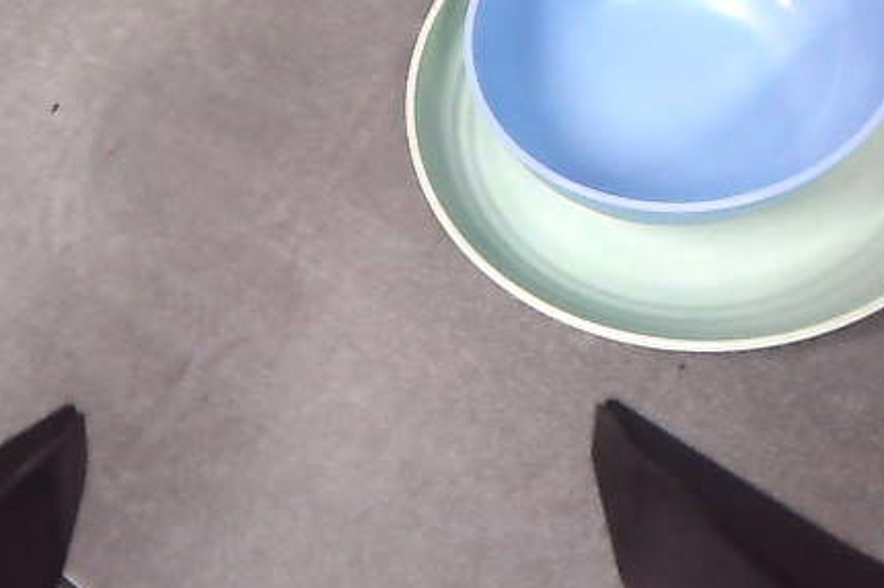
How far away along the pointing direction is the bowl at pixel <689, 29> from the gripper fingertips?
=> 25.5 cm
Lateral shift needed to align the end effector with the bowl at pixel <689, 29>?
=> 13.5 cm right
